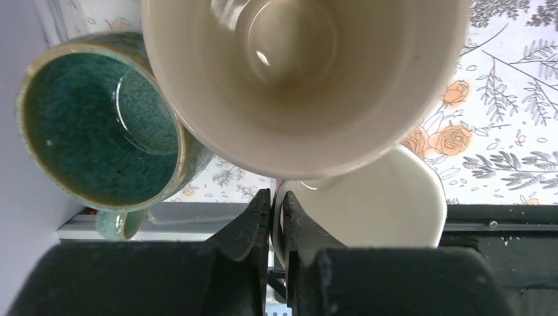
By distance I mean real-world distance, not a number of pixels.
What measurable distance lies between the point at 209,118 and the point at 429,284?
81 mm

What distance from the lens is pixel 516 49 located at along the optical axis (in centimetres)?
20.8

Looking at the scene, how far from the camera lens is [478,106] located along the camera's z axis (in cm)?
22.4

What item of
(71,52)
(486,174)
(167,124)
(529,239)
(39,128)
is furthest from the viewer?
(529,239)

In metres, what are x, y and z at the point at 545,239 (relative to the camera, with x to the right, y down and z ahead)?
(0.253, 0.075, 0.268)

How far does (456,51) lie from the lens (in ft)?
0.280

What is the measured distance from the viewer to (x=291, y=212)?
10.8 centimetres

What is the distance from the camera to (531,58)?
0.211 m

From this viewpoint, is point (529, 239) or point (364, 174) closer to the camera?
point (364, 174)

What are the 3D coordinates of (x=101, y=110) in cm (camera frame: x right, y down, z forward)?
(-13.4, -3.8, 21.0)

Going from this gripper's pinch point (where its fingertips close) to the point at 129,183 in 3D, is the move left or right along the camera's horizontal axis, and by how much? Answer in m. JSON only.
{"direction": "left", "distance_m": 0.105}

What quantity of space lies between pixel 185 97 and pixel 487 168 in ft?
0.860

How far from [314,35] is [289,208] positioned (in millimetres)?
111

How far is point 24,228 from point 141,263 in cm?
29.1

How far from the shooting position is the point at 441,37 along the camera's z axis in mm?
88

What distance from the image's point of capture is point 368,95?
11.3cm

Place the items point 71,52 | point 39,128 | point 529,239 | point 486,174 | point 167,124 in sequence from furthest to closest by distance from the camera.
point 529,239, point 486,174, point 167,124, point 39,128, point 71,52

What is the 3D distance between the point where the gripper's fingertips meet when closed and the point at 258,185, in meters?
0.106

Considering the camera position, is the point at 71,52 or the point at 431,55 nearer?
the point at 431,55

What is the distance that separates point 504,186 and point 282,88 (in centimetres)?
22.2

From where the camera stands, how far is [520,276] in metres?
0.283

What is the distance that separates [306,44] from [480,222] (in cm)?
24.0

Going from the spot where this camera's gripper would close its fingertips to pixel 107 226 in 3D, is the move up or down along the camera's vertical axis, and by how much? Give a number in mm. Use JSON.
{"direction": "down", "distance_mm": 25}

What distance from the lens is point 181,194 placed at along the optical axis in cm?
25.9

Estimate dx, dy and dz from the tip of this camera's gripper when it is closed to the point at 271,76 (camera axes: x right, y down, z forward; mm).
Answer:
(-3, -71, 27)

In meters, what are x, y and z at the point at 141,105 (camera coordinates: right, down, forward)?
(-0.108, -0.044, 0.220)

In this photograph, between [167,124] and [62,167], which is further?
[167,124]
